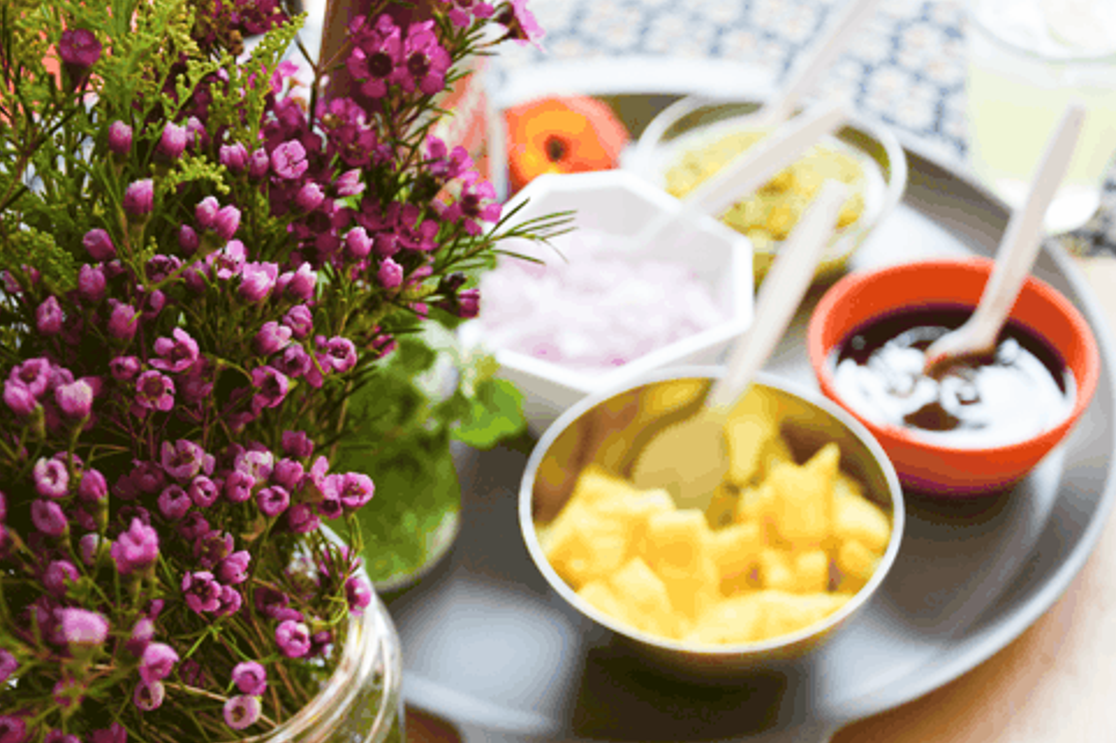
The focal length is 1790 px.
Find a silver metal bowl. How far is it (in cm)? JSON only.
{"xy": [617, 454], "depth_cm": 59.3}
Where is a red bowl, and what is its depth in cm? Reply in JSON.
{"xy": [952, 292], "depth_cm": 63.7}
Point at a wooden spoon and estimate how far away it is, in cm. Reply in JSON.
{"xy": [772, 315], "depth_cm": 58.7}
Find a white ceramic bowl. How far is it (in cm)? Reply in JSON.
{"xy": [623, 221], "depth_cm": 70.1}
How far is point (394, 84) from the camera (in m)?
0.384
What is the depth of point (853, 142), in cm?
72.1
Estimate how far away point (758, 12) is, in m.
0.812
